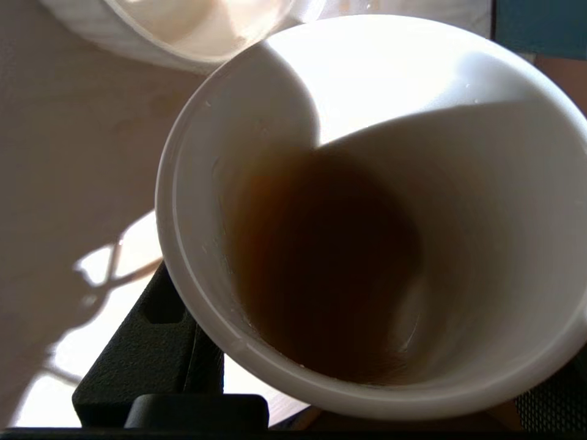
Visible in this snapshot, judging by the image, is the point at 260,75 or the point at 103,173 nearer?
the point at 260,75

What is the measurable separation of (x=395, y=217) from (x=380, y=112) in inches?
1.64

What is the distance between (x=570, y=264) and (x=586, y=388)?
0.021m

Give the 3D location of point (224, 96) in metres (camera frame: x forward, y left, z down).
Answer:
(0.082, 0.014, -0.025)

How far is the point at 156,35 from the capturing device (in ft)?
0.688

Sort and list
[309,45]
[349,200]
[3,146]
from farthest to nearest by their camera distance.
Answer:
[3,146], [349,200], [309,45]

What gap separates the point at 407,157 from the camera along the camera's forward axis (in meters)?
0.113

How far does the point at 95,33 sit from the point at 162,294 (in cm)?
16.7

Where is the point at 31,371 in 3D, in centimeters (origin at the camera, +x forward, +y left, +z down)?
(23.0, 14.4, 8.4)

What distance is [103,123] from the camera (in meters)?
0.212

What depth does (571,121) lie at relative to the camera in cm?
6.9

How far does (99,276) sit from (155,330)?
7.15 inches

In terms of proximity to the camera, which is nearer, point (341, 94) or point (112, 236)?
point (341, 94)

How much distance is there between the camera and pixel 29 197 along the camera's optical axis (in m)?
0.205

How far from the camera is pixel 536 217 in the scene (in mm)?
81

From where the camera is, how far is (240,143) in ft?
0.307

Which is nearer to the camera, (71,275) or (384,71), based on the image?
(384,71)

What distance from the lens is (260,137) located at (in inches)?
3.85

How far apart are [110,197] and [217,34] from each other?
0.359 ft

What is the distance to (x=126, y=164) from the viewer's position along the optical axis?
225 millimetres

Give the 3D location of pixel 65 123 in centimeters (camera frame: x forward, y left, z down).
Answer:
(20.3, 11.1, -4.7)

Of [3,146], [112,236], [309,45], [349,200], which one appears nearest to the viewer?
[309,45]

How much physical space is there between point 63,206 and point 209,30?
0.123m
